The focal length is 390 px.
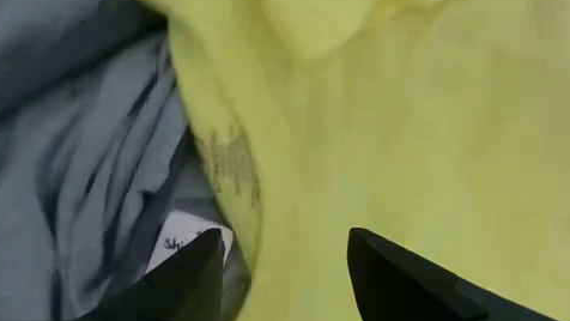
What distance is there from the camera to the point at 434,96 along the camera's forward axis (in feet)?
0.824

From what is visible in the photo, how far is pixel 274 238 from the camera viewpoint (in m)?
0.192

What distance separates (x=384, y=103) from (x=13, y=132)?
0.193 metres

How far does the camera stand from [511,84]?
0.277 metres

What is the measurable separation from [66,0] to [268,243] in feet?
0.491

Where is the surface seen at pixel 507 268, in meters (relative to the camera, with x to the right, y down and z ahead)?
(0.162, 0.080, 0.291)

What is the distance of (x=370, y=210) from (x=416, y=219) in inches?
1.40

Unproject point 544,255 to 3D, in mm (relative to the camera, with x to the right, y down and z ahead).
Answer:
(199, 74, 310)

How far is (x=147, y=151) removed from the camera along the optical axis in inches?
6.91

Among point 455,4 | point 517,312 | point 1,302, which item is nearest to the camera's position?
point 517,312

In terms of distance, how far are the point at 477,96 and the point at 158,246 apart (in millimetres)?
221

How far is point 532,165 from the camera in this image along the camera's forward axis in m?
0.294

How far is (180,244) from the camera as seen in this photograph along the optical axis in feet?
0.577

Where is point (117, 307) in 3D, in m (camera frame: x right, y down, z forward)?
(-0.027, 0.024, 0.059)

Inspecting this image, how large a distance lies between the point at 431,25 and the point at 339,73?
7.8 cm

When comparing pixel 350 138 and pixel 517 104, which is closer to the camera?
pixel 350 138

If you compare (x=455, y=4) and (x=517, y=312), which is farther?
(x=455, y=4)

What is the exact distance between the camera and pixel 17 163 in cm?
15.4

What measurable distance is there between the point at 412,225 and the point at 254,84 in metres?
0.129

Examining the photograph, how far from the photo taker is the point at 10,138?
0.514 ft

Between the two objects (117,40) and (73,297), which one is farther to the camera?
(117,40)

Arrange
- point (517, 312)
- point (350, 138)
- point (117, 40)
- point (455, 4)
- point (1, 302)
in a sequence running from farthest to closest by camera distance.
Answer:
point (455, 4), point (350, 138), point (117, 40), point (1, 302), point (517, 312)

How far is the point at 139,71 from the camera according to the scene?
180 millimetres
